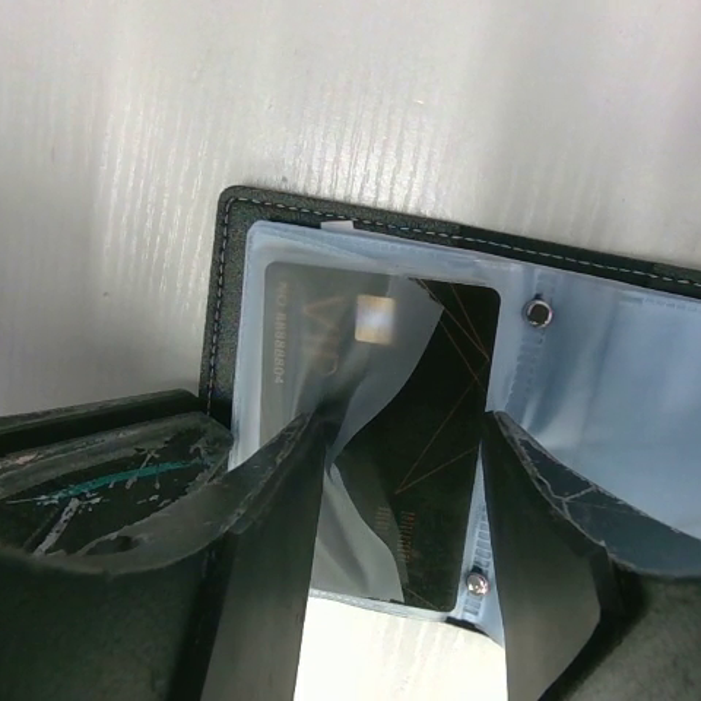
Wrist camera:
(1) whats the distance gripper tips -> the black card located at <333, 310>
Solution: Around 1.2 in, I'd say.
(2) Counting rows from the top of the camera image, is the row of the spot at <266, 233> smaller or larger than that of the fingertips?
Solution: The row number is smaller for the spot at <266, 233>.
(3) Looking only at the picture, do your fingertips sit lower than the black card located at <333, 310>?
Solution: Yes.
